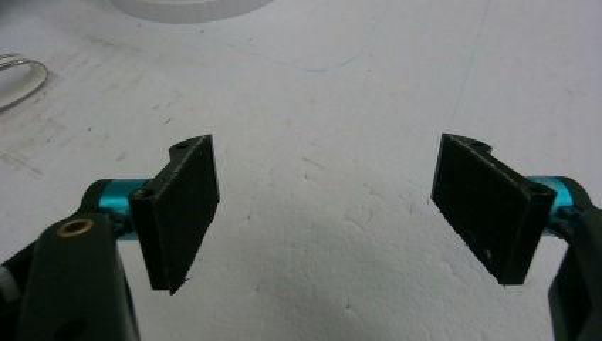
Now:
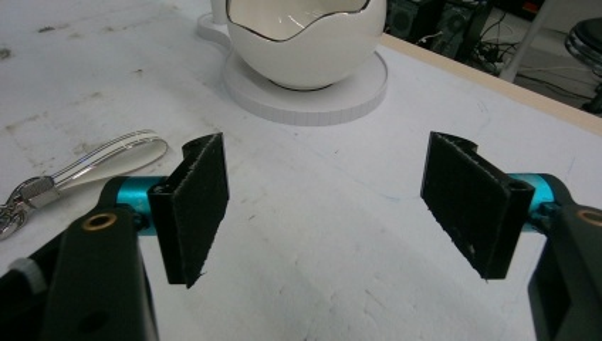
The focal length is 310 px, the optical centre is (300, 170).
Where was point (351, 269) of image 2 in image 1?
[285, 143]
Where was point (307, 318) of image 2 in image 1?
[247, 197]
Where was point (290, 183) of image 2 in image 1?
[205, 80]
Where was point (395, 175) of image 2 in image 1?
[317, 49]
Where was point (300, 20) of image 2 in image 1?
out of view
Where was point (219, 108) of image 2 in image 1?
[105, 21]
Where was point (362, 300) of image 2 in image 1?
[302, 167]
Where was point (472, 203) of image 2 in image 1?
on the gripper
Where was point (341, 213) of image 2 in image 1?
[266, 95]
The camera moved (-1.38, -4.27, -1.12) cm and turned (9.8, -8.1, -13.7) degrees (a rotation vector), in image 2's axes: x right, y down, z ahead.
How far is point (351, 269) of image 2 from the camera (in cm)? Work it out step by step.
In image 1: (285, 143)
Lens distortion: small
With the camera's turn undone = (285, 143) rotated by (-9.8, 8.1, 13.7) degrees = (329, 198)
Disparity in y = 198 - 269 = -71 px
Pixels from centre = 198 - 170 = 28 px
Depth = (focal length * move down - pixels from centre * move ahead) / disparity = (310 * (-4.27) - 28 * (-1.12)) / (-71) = (-1323.7 - (-31.36)) / (-71) = -1292.34 / (-71) = 18.2 cm
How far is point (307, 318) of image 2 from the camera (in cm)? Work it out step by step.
In image 1: (247, 197)
Lens distortion: small
With the camera's turn undone = (247, 197) rotated by (-9.8, 8.1, 13.7) degrees = (279, 242)
Disparity in y = 242 - 318 = -76 px
Pixels from centre = 242 - 170 = 72 px
Depth = (focal length * move down - pixels from centre * move ahead) / disparity = (310 * (-4.27) - 72 * (-1.12)) / (-76) = (-1323.7 - (-80.64)) / (-76) = -1243.06 / (-76) = 16.4 cm
